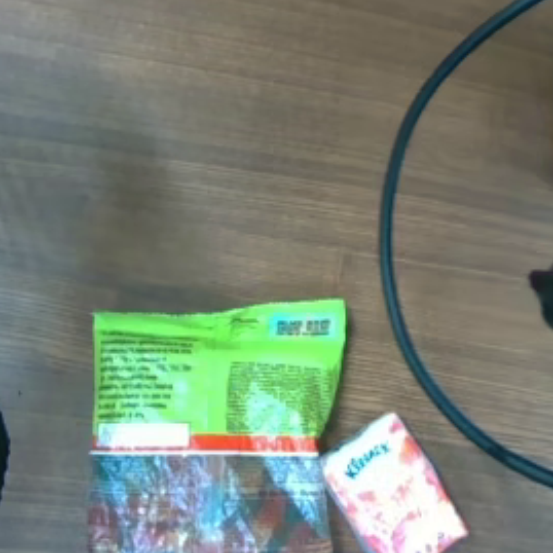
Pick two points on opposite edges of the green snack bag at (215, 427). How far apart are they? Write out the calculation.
True size ≈ 12.0 cm
Edges: (93, 427), (321, 427)
Apparent size = 321 − 93 = 228 px
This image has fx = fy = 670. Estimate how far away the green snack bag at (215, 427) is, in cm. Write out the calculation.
Depth = focal length × true size ÷ apparent size = 670 × 12.0 ÷ 228 = 35.3 cm
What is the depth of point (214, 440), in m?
0.351
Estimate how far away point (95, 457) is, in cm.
34.4
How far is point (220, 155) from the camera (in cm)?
43.6
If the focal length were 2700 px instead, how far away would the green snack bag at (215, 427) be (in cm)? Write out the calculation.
Depth = focal length × true size ÷ apparent size = 2700 × 12.0 ÷ 228 = 142.1 cm
